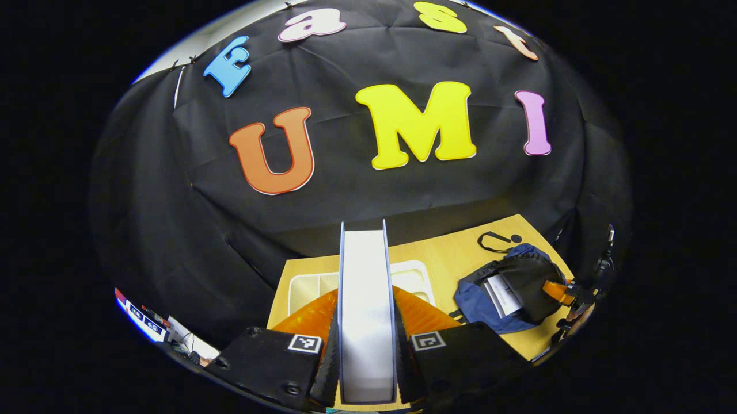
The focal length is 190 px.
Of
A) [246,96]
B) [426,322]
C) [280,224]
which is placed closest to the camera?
[426,322]

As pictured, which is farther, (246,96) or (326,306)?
(246,96)

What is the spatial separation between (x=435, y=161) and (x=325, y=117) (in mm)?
251

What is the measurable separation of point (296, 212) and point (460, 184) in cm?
40.1

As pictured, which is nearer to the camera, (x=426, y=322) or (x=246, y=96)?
(x=426, y=322)

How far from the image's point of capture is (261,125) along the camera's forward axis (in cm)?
32.4

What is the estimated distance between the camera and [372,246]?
14.9 cm

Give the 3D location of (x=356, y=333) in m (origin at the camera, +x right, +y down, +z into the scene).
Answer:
(-0.006, 0.084, 0.086)

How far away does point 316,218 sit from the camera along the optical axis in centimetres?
43.4

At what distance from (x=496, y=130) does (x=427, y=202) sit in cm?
27.2

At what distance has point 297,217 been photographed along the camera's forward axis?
0.433 metres

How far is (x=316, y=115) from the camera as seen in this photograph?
1.045ft

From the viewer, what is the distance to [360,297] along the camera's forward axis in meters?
0.108

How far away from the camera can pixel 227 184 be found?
40.4 cm

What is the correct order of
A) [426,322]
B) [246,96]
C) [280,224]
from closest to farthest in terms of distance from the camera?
[426,322] < [246,96] < [280,224]

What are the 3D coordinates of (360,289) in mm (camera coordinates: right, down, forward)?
(-4, 62, 114)

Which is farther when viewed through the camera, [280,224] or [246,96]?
[280,224]

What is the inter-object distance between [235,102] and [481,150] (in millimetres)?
608

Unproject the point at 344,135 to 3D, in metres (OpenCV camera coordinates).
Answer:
(-0.047, -0.167, 0.341)

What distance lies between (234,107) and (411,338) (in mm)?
544

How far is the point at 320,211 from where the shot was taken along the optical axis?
42.2 centimetres

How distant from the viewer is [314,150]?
1.167 ft

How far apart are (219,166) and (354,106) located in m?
0.401
